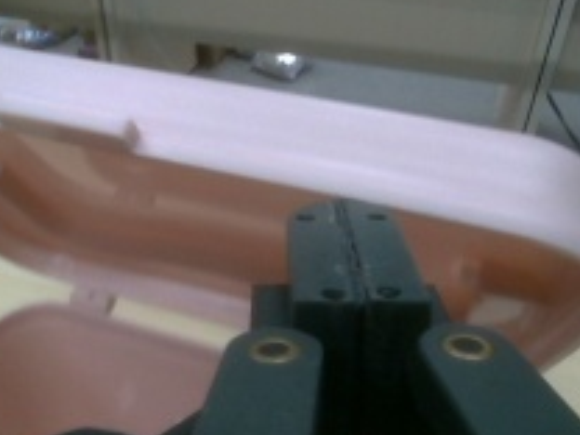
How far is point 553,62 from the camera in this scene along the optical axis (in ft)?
4.762

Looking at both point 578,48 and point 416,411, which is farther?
point 578,48

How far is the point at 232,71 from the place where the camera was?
2.260 meters

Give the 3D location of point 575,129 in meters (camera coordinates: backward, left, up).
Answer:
(-1.888, -0.889, 0.274)

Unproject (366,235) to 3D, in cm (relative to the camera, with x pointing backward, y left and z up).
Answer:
(-9.5, -1.2, -0.3)

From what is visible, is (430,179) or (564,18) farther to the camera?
(564,18)

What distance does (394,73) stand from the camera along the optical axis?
2311mm

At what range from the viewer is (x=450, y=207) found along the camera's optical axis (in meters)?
0.110

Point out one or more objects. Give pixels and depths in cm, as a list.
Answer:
- pink plastic hinged lid (249, 154): 12.1 cm

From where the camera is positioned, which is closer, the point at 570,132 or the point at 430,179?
the point at 430,179

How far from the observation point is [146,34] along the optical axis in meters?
1.706

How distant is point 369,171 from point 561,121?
2.003 m

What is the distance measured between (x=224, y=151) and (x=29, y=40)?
2.514 meters

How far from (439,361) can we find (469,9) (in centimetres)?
152.4

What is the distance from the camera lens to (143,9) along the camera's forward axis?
1664mm

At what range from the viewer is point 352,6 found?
1.506 metres

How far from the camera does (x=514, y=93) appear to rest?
1.569 metres

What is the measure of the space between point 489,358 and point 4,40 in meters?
2.633
